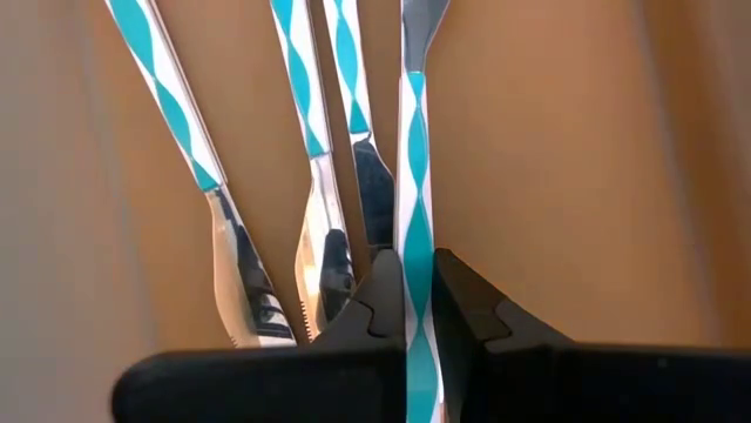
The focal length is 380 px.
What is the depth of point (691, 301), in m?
0.114
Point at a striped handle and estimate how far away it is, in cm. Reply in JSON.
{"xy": [166, 68], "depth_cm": 10.7}
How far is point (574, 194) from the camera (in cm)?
11.4
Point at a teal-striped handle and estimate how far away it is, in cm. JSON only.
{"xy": [413, 193], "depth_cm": 10.2}
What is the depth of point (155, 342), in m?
0.109
